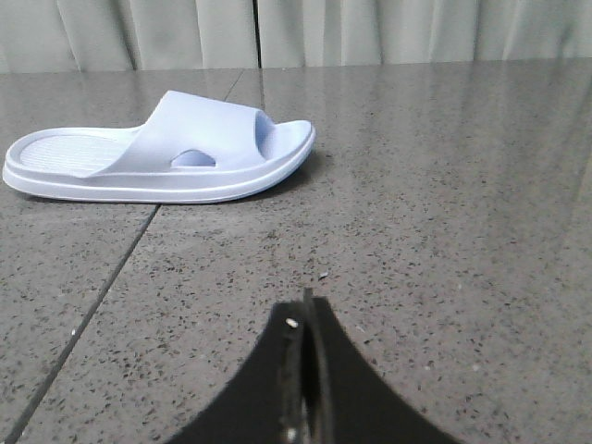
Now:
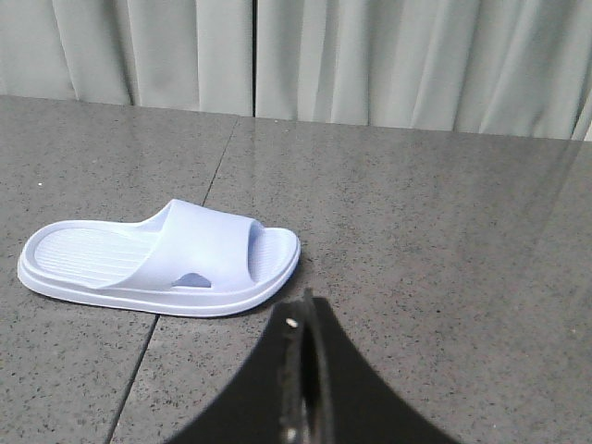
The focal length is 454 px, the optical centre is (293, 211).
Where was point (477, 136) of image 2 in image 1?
[501, 62]
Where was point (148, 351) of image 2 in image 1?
[147, 231]
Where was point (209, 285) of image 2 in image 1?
[213, 163]
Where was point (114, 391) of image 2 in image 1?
[106, 265]
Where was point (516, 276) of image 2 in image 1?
[569, 151]
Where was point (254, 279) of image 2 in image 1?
[265, 157]
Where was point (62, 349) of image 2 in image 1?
[49, 236]
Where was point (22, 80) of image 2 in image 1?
[23, 54]
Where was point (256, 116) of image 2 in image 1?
[262, 67]
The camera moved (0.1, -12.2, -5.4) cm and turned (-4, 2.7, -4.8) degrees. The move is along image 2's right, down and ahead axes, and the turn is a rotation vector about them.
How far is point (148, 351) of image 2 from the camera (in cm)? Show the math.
Match in image 1: (147, 231)
Lens distortion: small
Corrected for the turn = (147, 231) rotated by (4, -2.7, 4.8) degrees = (123, 186)
Disparity in y = 186 - 351 = -165 px
Pixels from centre = 186 - 211 = -25 px
Depth = (focal length × move down - pixels from centre × move ahead) / disparity = (454 × (-12.2) - (-25) × (-5.4)) / (-165) = (-5538.8 - 135) / (-165) = -5673.8 / (-165) = 34.4 cm
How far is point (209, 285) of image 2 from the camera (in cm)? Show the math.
Match in image 1: (213, 163)
Lens distortion: small
Corrected for the turn = (213, 163) rotated by (4, -2.7, 4.8) degrees = (196, 122)
Disparity in y = 122 - 285 = -163 px
Pixels from centre = 122 - 211 = -89 px
Depth = (focal length × move down - pixels from centre × move ahead) / disparity = (454 × (-12.2) - (-89) × (-5.4)) / (-163) = (-5538.8 - 480.6) / (-163) = -6019.4 / (-163) = 36.9 cm
